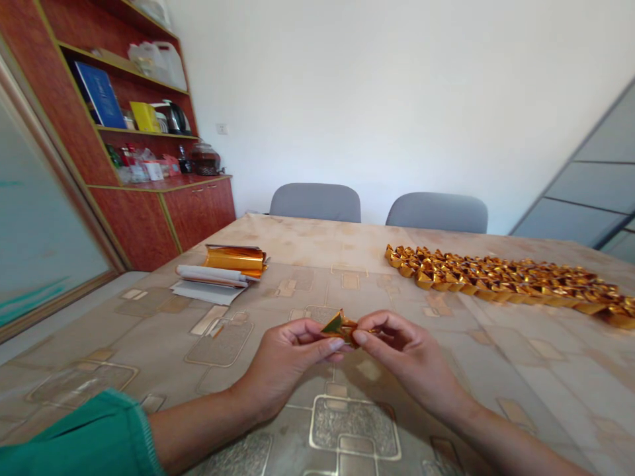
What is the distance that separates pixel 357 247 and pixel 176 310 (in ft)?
1.539

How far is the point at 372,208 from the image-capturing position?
5.257ft

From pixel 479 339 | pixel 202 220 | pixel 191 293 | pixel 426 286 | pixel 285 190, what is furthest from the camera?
pixel 202 220

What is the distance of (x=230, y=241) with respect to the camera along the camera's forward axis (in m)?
0.618

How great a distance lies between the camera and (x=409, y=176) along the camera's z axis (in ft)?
4.990

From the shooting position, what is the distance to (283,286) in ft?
1.411

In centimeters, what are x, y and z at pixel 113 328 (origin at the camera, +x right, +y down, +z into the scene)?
(-30.1, 17.7, 31.3)

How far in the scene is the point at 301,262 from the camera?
0.525 meters

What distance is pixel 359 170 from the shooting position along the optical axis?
1.511 metres

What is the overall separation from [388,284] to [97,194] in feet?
5.215

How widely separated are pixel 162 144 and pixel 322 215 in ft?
4.594

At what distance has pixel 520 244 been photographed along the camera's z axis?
74.5 centimetres

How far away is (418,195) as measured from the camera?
85.0 centimetres

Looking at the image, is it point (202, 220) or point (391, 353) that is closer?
point (391, 353)

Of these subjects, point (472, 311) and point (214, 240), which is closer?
point (472, 311)

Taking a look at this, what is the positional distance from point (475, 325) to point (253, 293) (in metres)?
0.409

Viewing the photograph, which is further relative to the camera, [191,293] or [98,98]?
[98,98]

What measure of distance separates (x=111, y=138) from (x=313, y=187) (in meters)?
1.193

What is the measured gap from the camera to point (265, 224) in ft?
2.508

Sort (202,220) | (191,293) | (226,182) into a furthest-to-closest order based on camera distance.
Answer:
1. (226,182)
2. (202,220)
3. (191,293)

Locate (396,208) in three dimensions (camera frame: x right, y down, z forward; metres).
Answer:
(0.334, -0.168, 0.876)

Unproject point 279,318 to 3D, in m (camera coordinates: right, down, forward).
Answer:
(-0.064, 0.179, 0.356)

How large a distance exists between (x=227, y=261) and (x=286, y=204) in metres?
0.525
